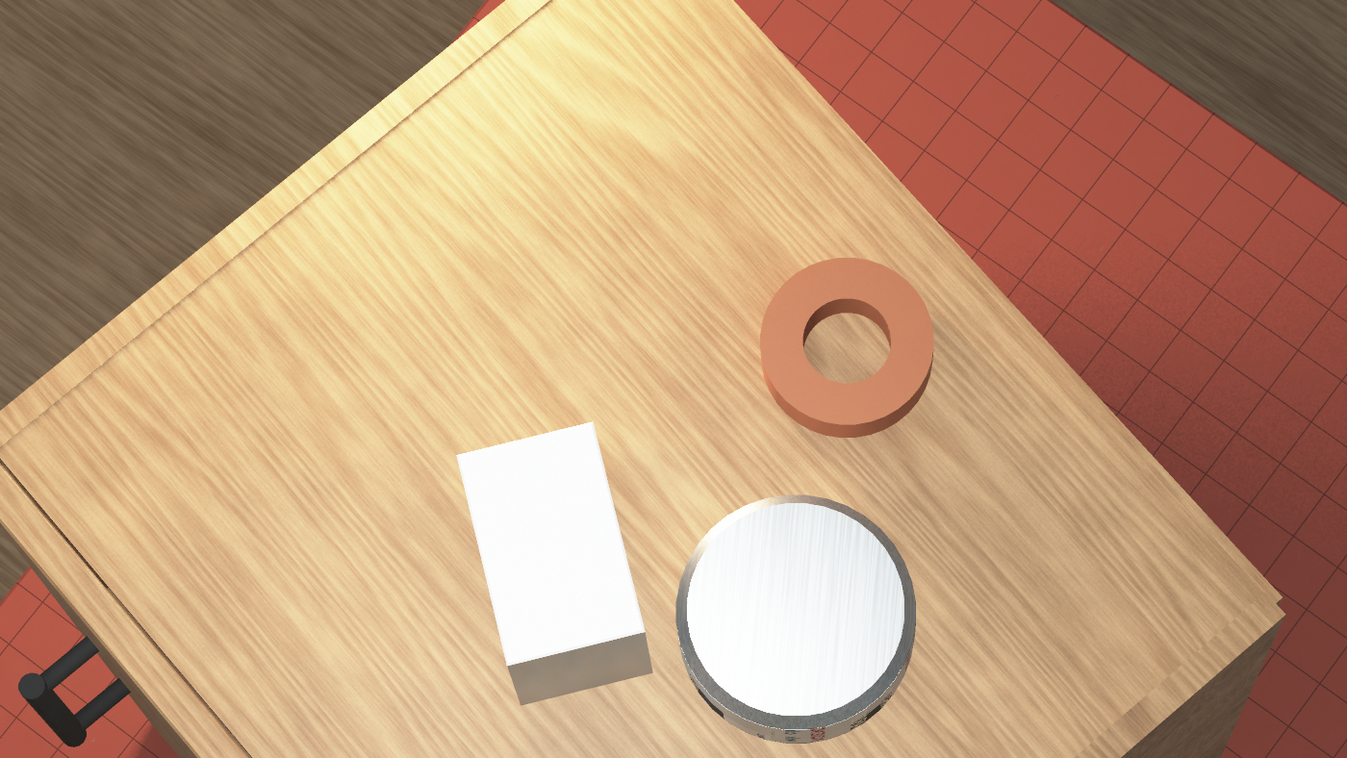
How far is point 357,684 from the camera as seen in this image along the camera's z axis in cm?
163.0

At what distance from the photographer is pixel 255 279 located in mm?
1671

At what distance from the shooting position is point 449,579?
5.377 ft

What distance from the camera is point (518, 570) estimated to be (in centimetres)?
156.5

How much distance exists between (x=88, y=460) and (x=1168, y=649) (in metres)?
0.399

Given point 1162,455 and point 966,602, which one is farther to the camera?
point 1162,455

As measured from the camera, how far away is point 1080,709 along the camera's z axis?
161.9 cm

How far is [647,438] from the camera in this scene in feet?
5.415

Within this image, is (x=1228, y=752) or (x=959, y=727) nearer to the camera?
(x=959, y=727)

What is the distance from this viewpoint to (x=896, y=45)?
221.4cm

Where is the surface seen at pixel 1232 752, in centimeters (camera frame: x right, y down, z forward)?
(26.2, 17.5, 211.6)

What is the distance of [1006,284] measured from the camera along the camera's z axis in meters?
2.180

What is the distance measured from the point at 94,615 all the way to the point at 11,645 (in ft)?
1.713

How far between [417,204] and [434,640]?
16.5cm

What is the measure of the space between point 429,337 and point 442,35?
1.337 metres

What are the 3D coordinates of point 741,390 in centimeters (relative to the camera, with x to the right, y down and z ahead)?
(2.5, 0.4, 165.4)

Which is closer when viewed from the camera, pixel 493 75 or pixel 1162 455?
pixel 493 75
